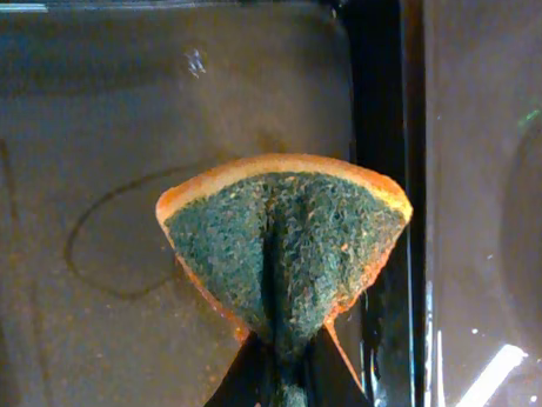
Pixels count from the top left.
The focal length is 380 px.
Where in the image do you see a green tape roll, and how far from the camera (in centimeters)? I can't tell, because I don't see any green tape roll.
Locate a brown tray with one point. (x=480, y=118)
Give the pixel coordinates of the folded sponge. (x=282, y=253)
